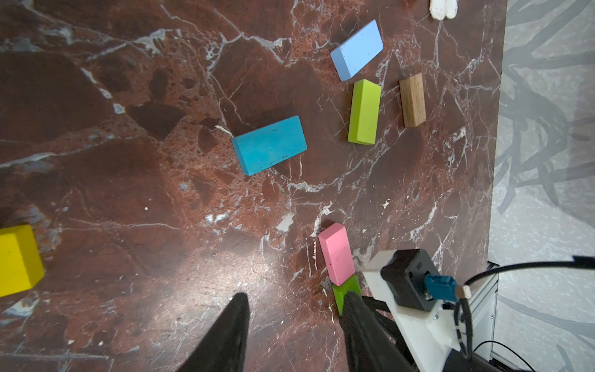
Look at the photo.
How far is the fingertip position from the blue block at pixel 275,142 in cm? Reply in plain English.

Approximately 11.7 cm.

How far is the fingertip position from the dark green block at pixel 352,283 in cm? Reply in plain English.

Approximately 17.2 cm.

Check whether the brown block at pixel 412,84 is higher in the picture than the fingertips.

Yes.

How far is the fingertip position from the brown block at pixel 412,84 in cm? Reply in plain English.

Approximately 28.1 cm.

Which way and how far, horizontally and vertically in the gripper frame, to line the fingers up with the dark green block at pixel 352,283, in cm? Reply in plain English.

It's 6.5 cm right and 11.8 cm down in the gripper's frame.

